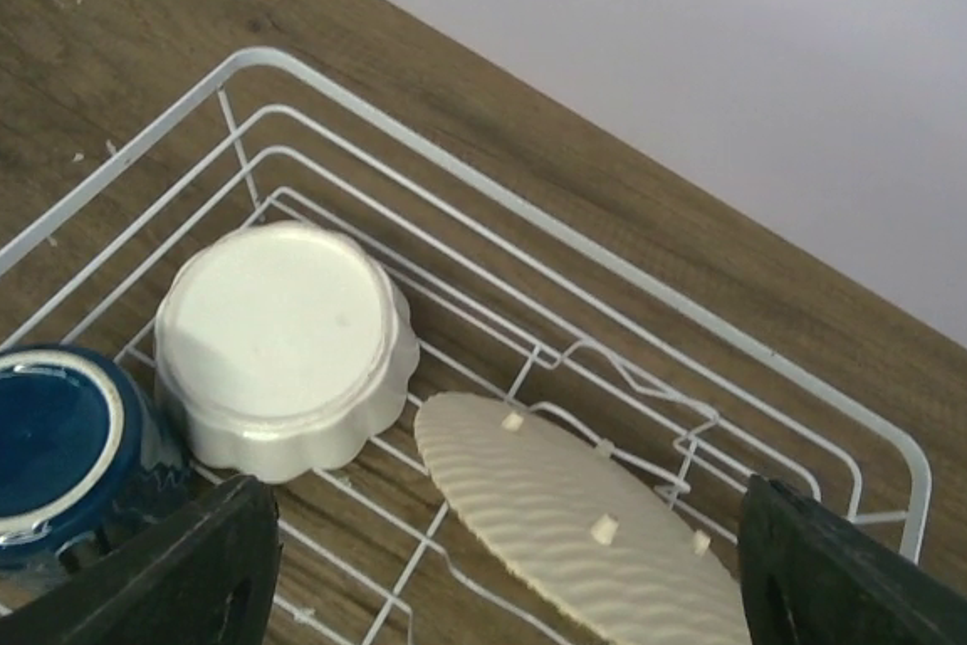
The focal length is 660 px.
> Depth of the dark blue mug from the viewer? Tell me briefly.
24.2 centimeters or so.
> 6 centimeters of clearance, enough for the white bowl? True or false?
false
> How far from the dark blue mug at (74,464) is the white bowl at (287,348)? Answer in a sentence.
It's about 10.3 centimeters.
